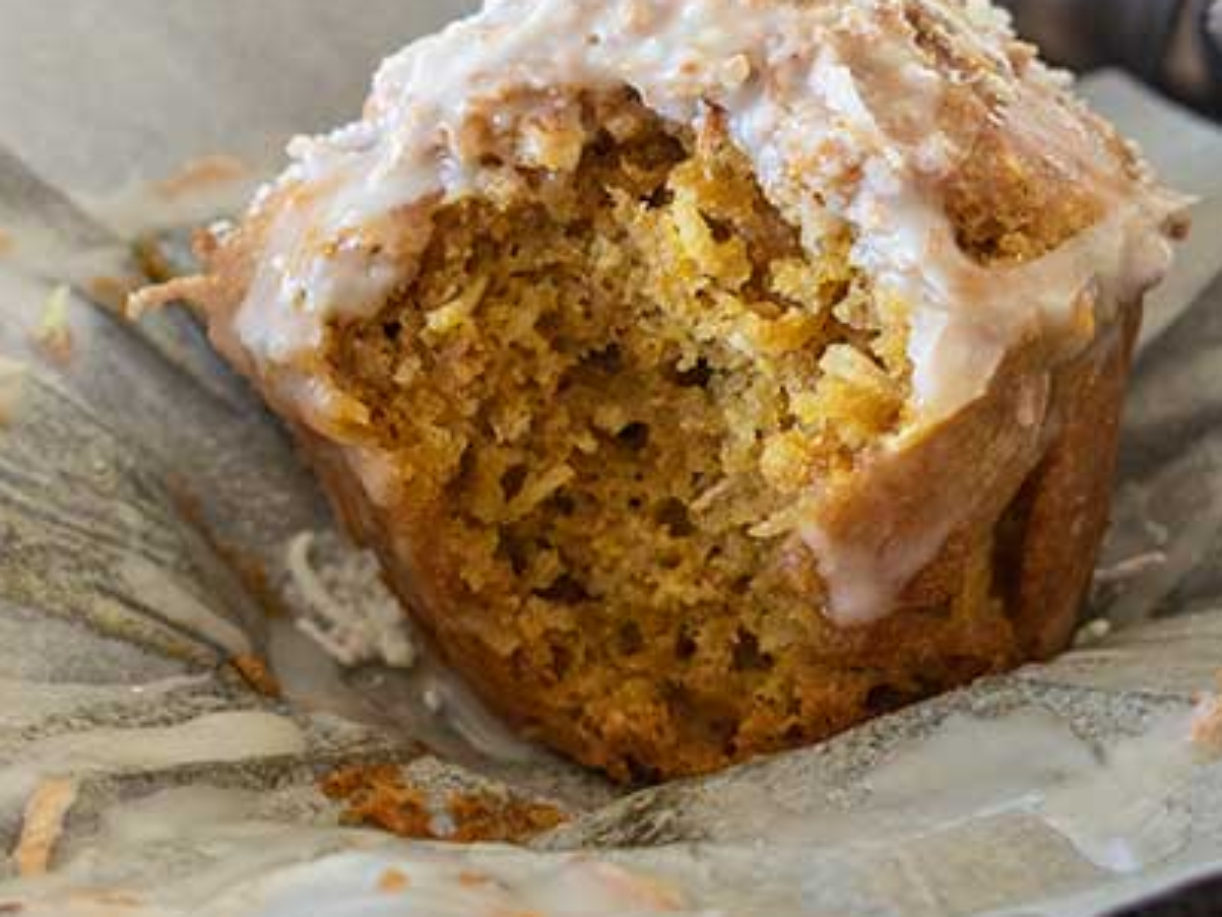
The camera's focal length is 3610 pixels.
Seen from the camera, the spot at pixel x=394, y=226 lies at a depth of 27.0 centimetres.
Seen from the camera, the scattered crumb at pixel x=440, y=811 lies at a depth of 26.8 centimetres.
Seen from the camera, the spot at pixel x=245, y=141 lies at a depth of 32.2 centimetres.
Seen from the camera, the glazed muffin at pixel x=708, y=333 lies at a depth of 26.8 centimetres.
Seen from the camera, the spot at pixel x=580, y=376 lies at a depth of 27.9 centimetres.
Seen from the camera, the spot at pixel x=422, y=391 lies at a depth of 27.6 centimetres.
